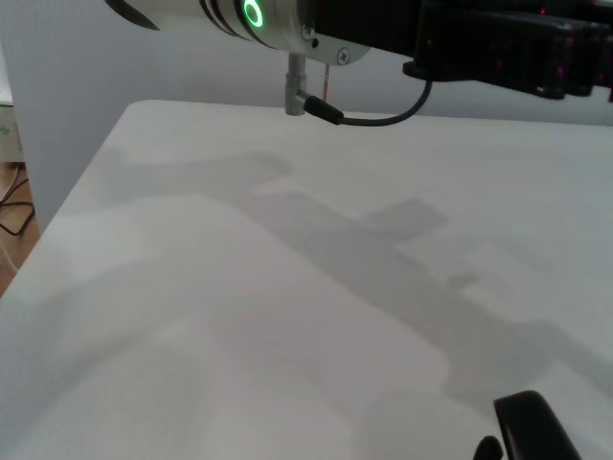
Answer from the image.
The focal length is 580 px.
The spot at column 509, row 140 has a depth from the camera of 0.607 metres.
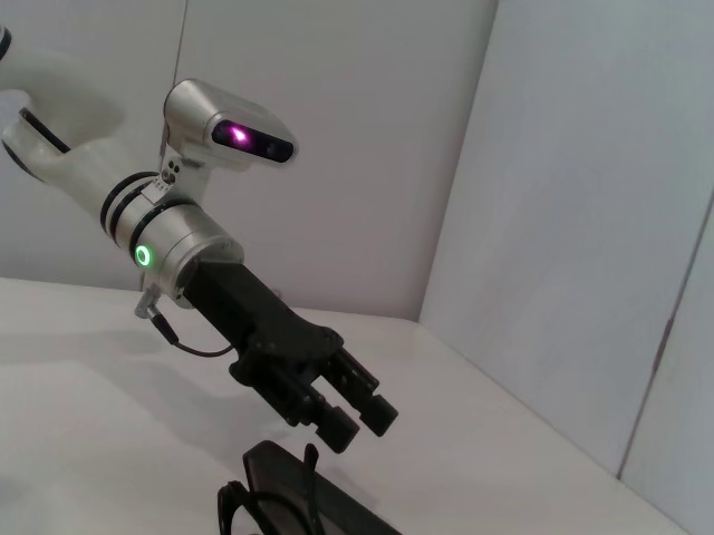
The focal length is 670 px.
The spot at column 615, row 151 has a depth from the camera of 0.641 metres.
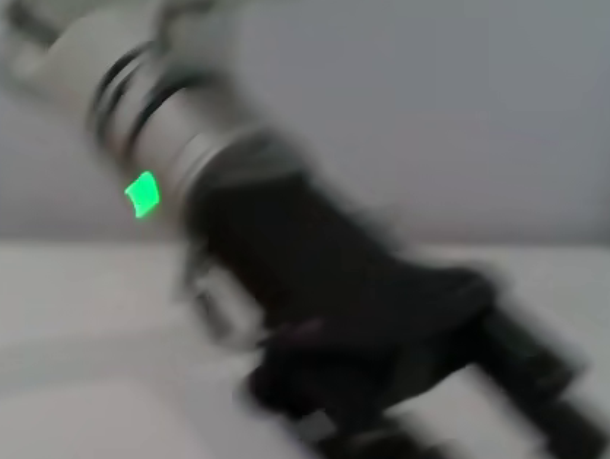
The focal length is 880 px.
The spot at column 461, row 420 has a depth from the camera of 0.507 metres.
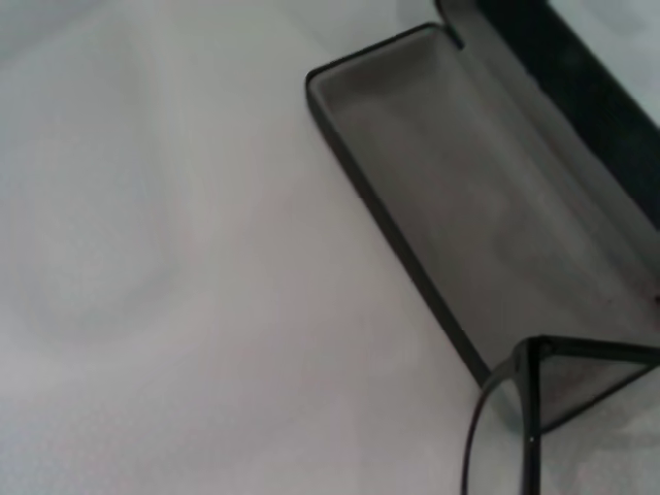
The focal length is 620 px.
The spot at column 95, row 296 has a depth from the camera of 0.232 metres.
